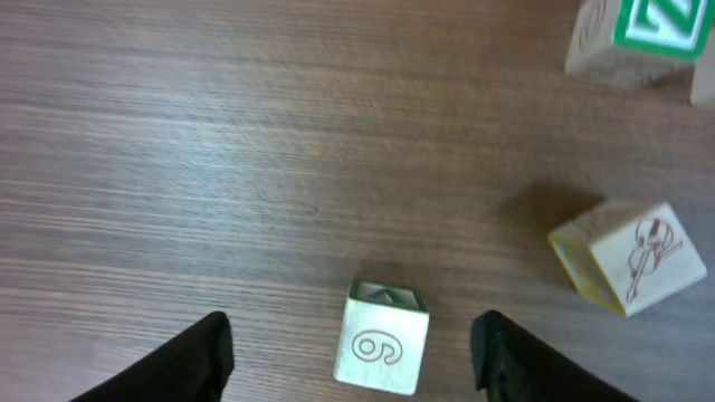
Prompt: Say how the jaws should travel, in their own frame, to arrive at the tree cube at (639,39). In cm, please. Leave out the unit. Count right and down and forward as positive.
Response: 9.6, -6.8, 6.3

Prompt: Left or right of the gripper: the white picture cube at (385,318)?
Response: right

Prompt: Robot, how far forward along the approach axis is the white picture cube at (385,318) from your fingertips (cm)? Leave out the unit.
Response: 2.7

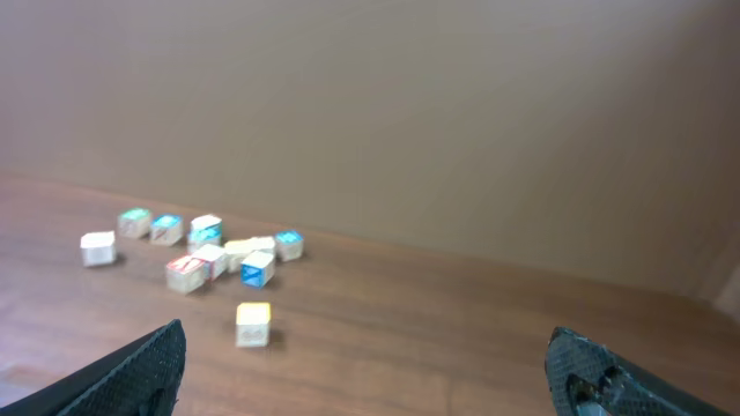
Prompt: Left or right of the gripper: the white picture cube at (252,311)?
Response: left

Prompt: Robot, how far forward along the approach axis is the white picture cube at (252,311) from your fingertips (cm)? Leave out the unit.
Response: 22.7

